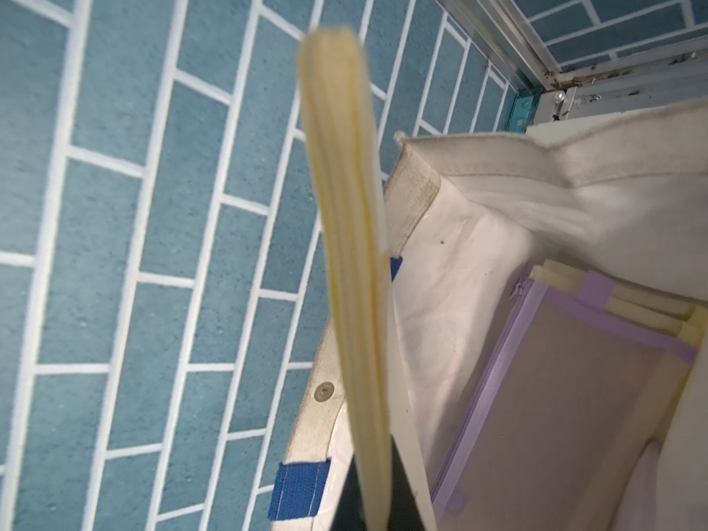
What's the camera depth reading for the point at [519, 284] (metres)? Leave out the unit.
0.233
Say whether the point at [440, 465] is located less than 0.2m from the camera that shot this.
Nope
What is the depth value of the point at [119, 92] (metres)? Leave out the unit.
0.184
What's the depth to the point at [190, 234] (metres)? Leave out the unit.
0.217
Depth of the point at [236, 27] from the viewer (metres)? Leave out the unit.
0.207
